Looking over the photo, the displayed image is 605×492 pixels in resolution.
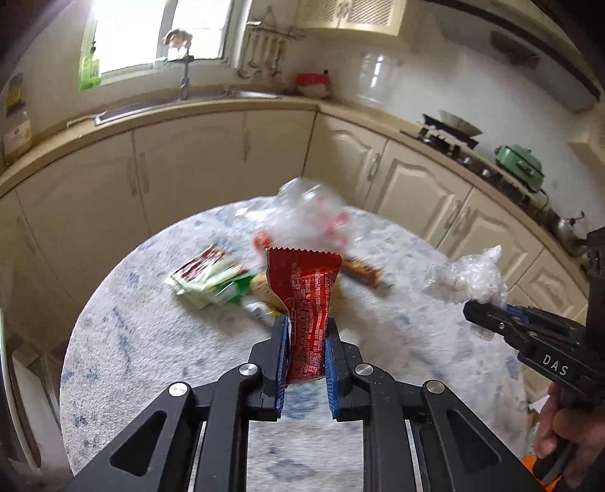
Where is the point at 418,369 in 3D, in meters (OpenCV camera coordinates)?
(0.121, 0.112, 0.221)

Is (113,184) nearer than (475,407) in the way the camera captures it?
No

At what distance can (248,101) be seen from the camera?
2.317 ft

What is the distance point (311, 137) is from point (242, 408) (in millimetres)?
1226

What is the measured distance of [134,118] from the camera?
1.473 ft

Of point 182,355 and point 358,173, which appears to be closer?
point 182,355

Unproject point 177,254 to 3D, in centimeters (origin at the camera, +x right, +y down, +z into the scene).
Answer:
(-15.8, -1.3, 27.0)

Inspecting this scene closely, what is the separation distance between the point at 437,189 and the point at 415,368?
2.770 feet

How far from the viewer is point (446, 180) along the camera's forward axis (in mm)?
788

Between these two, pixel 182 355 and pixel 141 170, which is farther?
pixel 141 170

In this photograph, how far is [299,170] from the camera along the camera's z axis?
3.863 ft

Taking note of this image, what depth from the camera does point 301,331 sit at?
0.11 m

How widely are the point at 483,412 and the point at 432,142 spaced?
108.5 centimetres

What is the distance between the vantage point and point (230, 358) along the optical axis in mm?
198

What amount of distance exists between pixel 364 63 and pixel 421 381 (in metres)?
1.72

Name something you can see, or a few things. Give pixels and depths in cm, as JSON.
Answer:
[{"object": "red wrapper", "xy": [307, 302], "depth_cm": 11.4}, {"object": "green-and-white packet", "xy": [212, 278], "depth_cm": 24.3}]

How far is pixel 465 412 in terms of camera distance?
0.05 meters

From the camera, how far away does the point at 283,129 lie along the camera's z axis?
91.7cm
